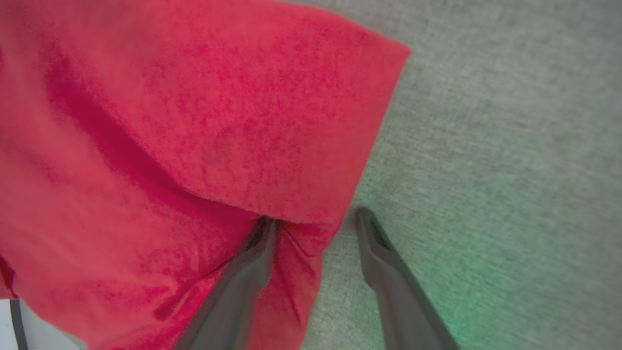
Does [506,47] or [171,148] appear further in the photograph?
[171,148]

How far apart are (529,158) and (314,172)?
0.067 metres

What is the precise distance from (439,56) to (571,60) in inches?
1.45

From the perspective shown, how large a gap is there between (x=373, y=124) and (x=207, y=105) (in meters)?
0.061

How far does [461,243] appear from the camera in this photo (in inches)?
3.15

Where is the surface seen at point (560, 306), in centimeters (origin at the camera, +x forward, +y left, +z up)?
(7.5, -8.3, -4.3)

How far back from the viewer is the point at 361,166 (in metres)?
0.085

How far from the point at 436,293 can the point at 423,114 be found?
63 mm

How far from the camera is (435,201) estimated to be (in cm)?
8.0

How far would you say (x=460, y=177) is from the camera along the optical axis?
76 mm

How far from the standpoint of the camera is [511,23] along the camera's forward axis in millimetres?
67

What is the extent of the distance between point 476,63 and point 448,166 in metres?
0.032

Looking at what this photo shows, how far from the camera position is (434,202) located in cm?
8.1

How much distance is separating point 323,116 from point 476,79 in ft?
0.156

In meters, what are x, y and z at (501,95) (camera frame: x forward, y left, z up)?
(0.070, -0.057, 0.024)

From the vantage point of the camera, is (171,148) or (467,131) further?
(171,148)

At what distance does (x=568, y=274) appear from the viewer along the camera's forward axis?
73 millimetres

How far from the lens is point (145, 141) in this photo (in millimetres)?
97

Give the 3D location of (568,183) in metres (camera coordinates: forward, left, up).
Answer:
(0.069, -0.078, -0.002)

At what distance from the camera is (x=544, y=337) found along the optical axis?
78 mm
